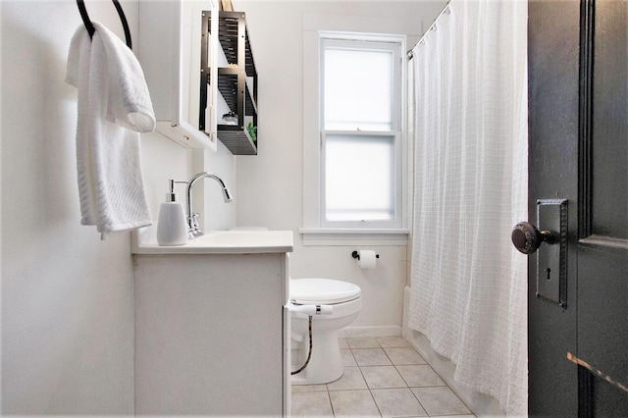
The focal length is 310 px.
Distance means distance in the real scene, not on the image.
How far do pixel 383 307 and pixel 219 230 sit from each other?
4.04 ft

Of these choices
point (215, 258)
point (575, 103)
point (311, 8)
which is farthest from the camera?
point (311, 8)

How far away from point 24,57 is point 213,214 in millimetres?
1044

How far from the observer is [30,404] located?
1.72 ft

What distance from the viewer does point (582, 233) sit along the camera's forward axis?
1.39 feet

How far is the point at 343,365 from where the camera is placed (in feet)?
5.61

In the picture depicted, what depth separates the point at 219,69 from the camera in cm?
131

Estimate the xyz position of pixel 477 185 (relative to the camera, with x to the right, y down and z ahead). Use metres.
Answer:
(0.65, -0.09, 1.22)

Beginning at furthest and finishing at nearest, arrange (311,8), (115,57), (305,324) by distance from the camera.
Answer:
(311,8)
(305,324)
(115,57)

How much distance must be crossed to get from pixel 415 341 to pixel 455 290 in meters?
0.70

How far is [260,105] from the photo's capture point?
6.72ft

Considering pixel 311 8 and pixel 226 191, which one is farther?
pixel 311 8

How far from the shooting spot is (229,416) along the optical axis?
2.87 feet

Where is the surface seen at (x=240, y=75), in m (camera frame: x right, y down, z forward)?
(-0.31, -0.58, 1.32)

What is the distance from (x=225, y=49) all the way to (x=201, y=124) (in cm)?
64

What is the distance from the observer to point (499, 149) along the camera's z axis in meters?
1.13

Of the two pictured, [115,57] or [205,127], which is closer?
[115,57]

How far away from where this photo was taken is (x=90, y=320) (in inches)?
26.9

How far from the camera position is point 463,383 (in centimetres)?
123

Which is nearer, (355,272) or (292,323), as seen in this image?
(292,323)

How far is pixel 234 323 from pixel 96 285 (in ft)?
1.15

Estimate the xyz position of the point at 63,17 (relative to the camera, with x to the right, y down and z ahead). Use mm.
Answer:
(-485, -371, 592)

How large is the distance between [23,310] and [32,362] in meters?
0.10
